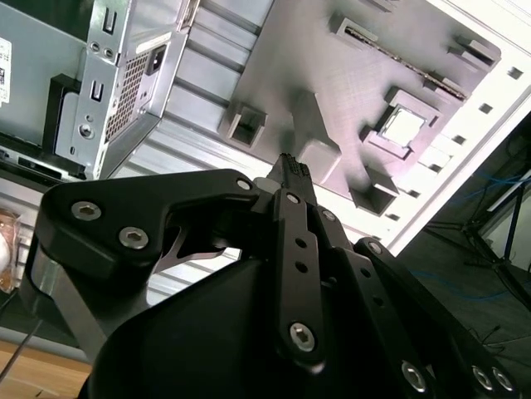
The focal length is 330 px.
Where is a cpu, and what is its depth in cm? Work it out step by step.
Position in the image: (404, 126)
Opposite edges: (392, 141), (410, 112)
Size in pixels = sqrt((410 - 392)**2 + (141 - 112)**2) = 34 px
Actual size ~ 3.4 cm
Distance = focal length * actual size / size in pixels = 330 * 3.4 / 34 = 33.0 cm
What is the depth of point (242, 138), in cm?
33.3
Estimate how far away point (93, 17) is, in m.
0.159
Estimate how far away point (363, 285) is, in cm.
8.8
